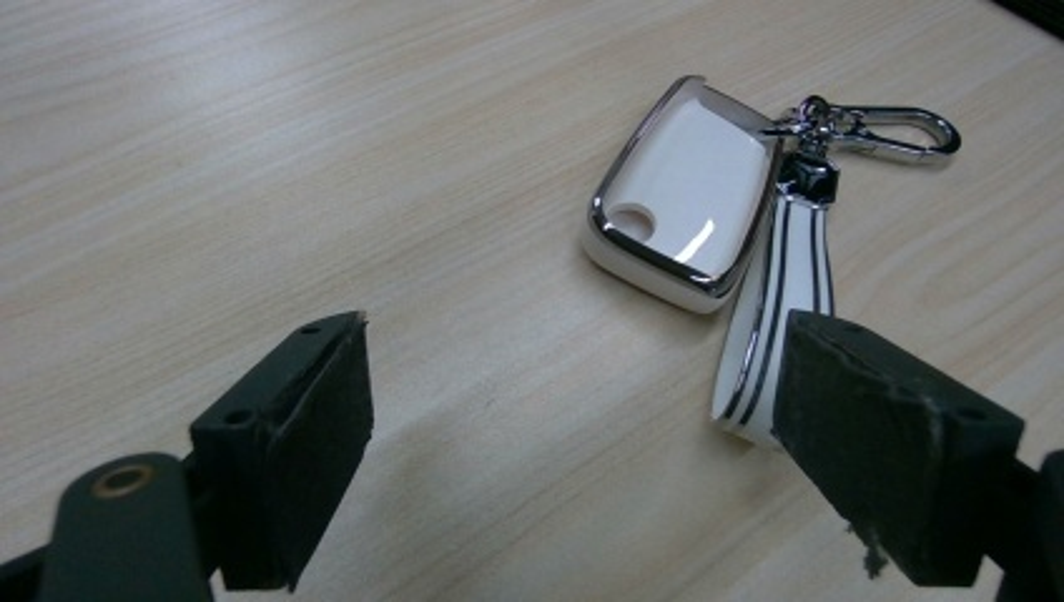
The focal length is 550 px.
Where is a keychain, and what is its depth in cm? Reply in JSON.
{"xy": [713, 194], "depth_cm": 13.6}
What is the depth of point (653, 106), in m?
0.16
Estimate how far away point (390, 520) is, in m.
0.11
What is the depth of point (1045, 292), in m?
0.14
